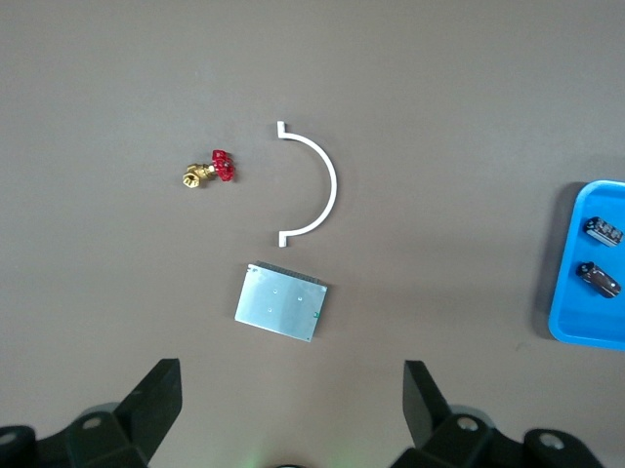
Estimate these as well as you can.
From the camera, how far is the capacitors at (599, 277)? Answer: 58.0 centimeters
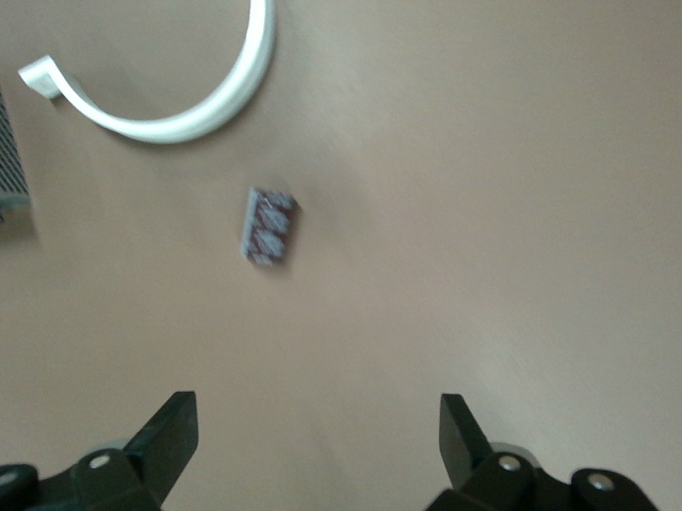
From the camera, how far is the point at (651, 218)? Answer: 27.5 centimeters
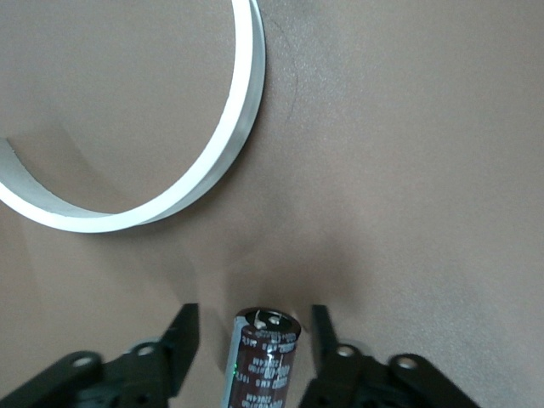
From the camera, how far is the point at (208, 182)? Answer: 15.1 centimeters
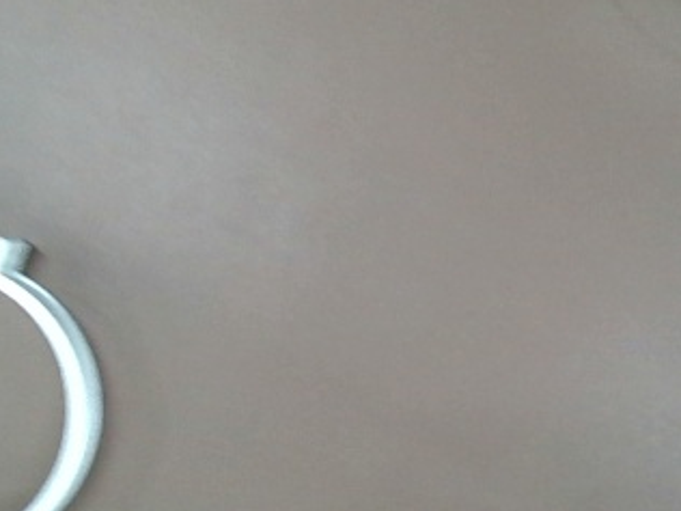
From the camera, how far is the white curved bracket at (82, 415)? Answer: 45.7 centimeters
